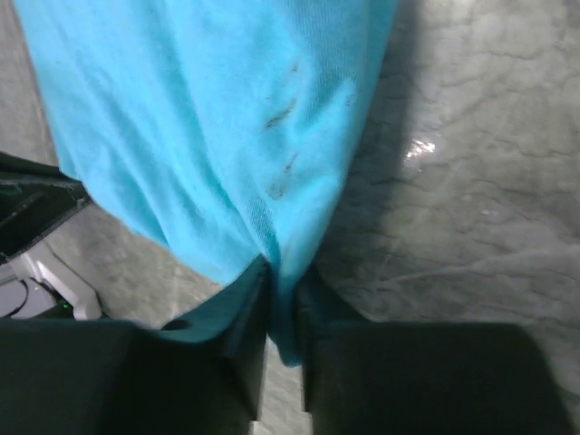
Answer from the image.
If I'm looking through this camera, how far away is the surface at (x=251, y=397)?
a) 0.05 meters
b) 0.03 meters
c) 0.15 meters
d) 0.09 meters
d) 0.09 meters
distance camera the surface at (x=205, y=307)
a) 0.09 meters
b) 0.14 meters
a) 0.09 meters
Depth of the surface at (x=500, y=165) from the viewer?
a) 0.25 meters
b) 0.13 meters
c) 0.18 meters
d) 0.09 meters
d) 0.09 meters
ok so the surface at (x=43, y=277) and the surface at (x=521, y=138), which one is further away from the camera in this shot
a) the surface at (x=43, y=277)
b) the surface at (x=521, y=138)
a) the surface at (x=43, y=277)
I'd like the distance from the camera to the surface at (x=92, y=29).
a) 0.17 meters
b) 0.35 meters
a) 0.17 meters
How far away does the surface at (x=486, y=333) sit from the point where this was shot?
a) 0.07 meters
b) 0.03 meters
b) 0.03 meters
The surface at (x=92, y=29) from the surface at (x=205, y=307), distance?
a) 0.11 meters
b) 0.16 meters
b) 0.16 meters
Distance, the surface at (x=251, y=397) to the surface at (x=486, y=333)?
a) 0.07 meters
b) 0.12 meters
a) 0.07 meters
